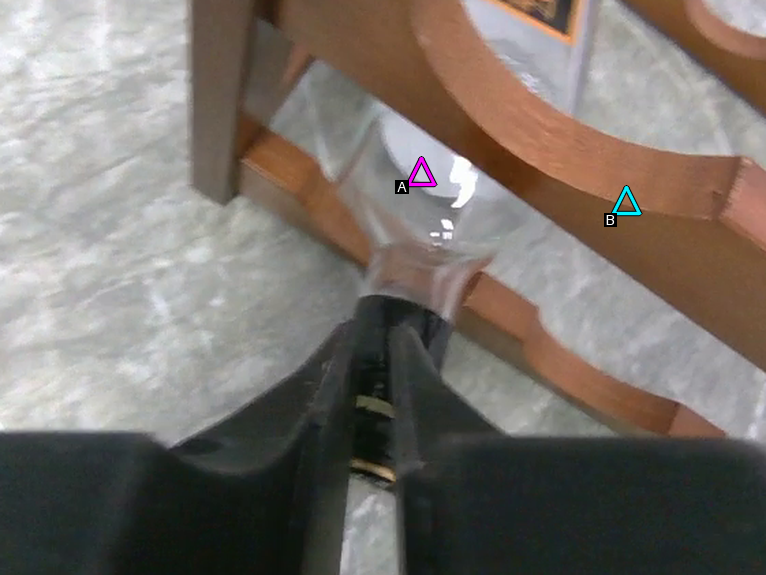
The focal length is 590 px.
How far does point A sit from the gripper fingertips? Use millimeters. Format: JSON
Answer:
{"answer_mm": 52}
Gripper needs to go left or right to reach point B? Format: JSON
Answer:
{"answer": "right"}
